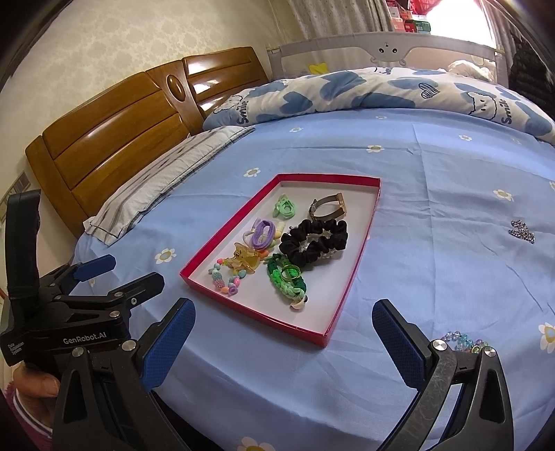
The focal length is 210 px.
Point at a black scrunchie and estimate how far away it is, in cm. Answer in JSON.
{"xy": [291, 240], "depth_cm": 26.9}
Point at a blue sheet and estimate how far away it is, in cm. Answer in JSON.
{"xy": [442, 252], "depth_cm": 21.8}
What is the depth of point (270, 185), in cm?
41.7
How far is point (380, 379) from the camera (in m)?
0.14
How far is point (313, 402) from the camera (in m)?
0.14
